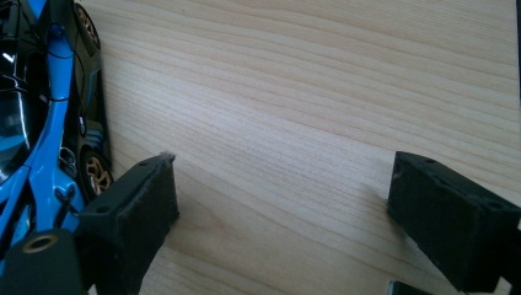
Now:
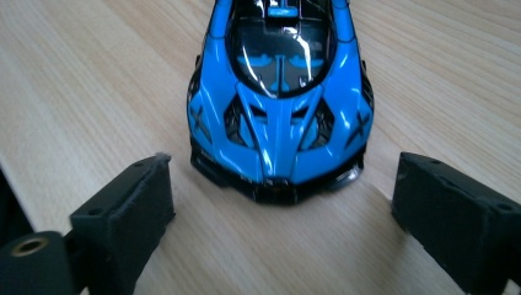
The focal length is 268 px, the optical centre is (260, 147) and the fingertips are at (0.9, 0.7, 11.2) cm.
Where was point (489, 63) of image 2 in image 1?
[256, 59]
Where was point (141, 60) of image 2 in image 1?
out of view
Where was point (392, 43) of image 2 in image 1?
[161, 66]
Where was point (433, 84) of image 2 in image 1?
[203, 98]
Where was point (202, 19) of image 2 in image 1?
out of view
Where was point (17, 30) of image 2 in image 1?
out of view
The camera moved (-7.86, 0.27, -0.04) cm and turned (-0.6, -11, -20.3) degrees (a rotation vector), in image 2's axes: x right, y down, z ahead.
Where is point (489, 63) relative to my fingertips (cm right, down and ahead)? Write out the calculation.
Same point in image 1: (256, 59)
Lens distortion: small
Corrected for the turn = (256, 59) rotated by (0.6, 11, 20.3) degrees = (340, 67)
Shift in x = 340 − 489 = -149 px
Pixels from centre = 340 − 260 = 80 px
Depth = (focal length × move right − pixels from centre × move ahead) ÷ shift = (268 × (-7.86) − 80 × (-0.04)) ÷ (-149) = (-2106.48 − (-3.2)) ÷ (-149) = -2103.28 ÷ (-149) = 14.1 cm
Right of the camera ≈ 12.2 cm
Down from the camera ≈ -4.5 cm
From the fingertips = (right, down, depth) − fingertips = (12.2, -4.5, 14.1) − (0.9, 0.7, 11.2) = (11.3, -5.2, 2.9) cm
Between the fingers? no
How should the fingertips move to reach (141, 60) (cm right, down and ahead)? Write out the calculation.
Same point in image 1: out of view, so can't triangulate
Depth ≈ 13.7 cm
Right of the camera = (x − centre x) × depth ÷ focal length = (141 − 260) × 13.7 ÷ 268 = -6.1 cm
Down from the camera = (y − centre y) × depth ÷ focal length = (60 − 147) × 13.7 ÷ 268 = -4.4 cm
From the fingertips = (right, down, depth) − fingertips = (-6.1, -4.4, 13.7) − (0.9, 0.7, 11.2) = (-7.0, -5.1, 2.5) cm
Between the fingers? no
